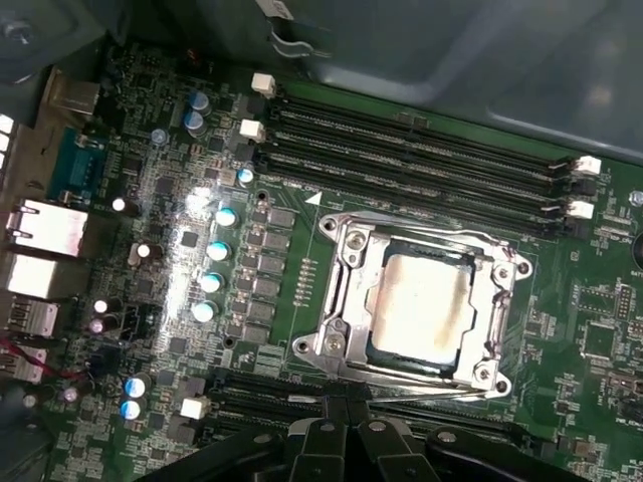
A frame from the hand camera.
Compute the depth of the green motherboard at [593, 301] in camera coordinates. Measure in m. 0.192 m
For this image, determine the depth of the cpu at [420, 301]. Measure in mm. 176 mm
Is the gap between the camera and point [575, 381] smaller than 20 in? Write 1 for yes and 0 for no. 1
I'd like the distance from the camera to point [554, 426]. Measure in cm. 18.8 cm
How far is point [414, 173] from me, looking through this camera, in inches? 7.3 in
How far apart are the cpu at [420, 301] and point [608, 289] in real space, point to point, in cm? 9.9 cm
